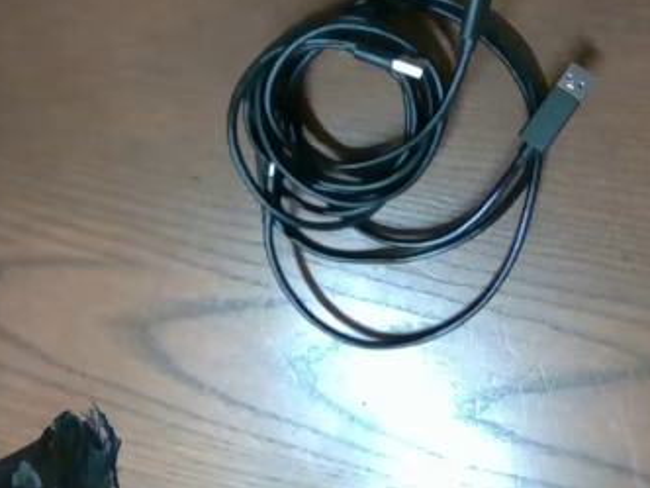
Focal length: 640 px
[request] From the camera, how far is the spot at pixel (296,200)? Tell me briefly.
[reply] In this image, the depth of the spot at pixel (296,200) is roughly 0.322m.
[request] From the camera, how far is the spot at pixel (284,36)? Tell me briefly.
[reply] In this image, the depth of the spot at pixel (284,36) is roughly 0.310m.
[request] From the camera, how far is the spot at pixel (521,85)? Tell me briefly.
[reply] In this image, the depth of the spot at pixel (521,85) is roughly 0.285m.
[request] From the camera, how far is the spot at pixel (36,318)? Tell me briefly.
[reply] In this image, the depth of the spot at pixel (36,318) is roughly 0.395m.
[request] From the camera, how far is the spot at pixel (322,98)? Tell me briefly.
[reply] In this image, the depth of the spot at pixel (322,98) is roughly 0.317m.
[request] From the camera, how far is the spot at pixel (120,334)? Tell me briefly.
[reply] In this image, the depth of the spot at pixel (120,334) is roughly 0.381m.
